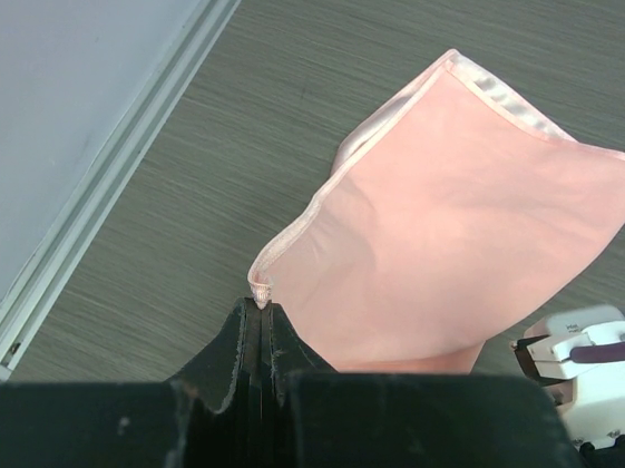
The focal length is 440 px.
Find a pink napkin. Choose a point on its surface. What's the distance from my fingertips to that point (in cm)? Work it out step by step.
Where the fingertips would meet: pixel (259, 312), depth ≈ 14.9 cm
Pink napkin: pixel (460, 208), depth ≈ 40.4 cm
Forward = object depth - fingertip depth = 40.4 - 14.9 = 25.5 cm
Right of the fingertips ≈ 18.0 cm
Down from the fingertips ≈ -6.4 cm
Straight-line distance = sqrt(forward^2 + right^2 + down^2) = sqrt(25.5^2 + 18.0^2 + (-6.4)^2) = 31.9 cm
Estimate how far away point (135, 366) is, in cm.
36.9
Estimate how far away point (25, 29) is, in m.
0.331
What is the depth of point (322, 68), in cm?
45.7
